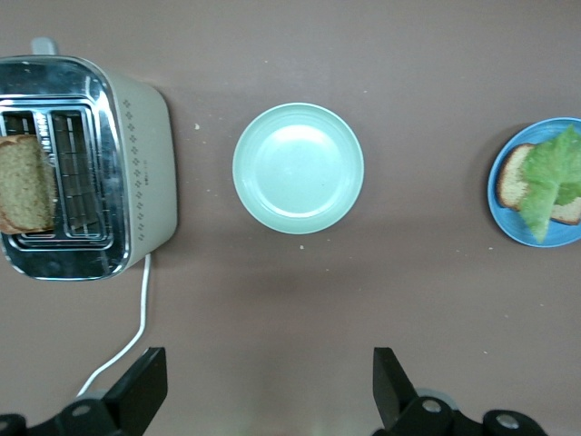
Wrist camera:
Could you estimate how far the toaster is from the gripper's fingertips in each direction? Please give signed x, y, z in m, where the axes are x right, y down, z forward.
(-0.194, -0.167, 0.205)

